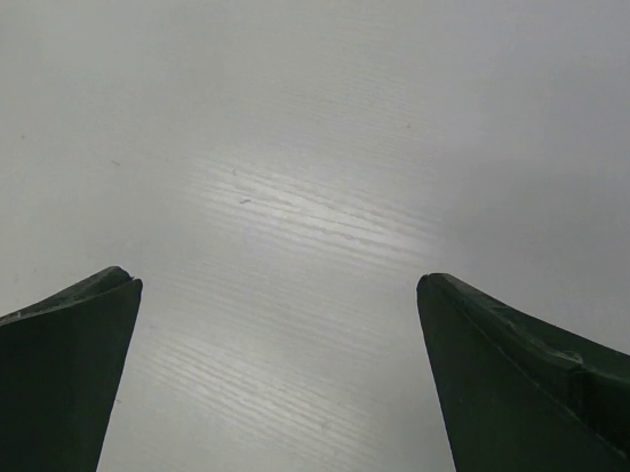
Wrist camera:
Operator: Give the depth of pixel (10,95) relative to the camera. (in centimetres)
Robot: The estimated depth of pixel (10,95) from the camera is 38.3 centimetres.
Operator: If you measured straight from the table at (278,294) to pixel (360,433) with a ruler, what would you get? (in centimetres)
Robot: The direct distance between the table at (278,294) and pixel (360,433) works out to 9.9 centimetres.
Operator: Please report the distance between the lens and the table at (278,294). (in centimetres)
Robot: Relative to the camera, the table at (278,294) sits at a depth of 32.4 centimetres.
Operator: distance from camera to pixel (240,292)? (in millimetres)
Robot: The camera sees pixel (240,292) at a depth of 329 millimetres.
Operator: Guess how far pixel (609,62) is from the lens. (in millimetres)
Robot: The camera sees pixel (609,62) at a depth of 299 millimetres.
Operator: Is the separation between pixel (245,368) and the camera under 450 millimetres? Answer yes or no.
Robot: yes
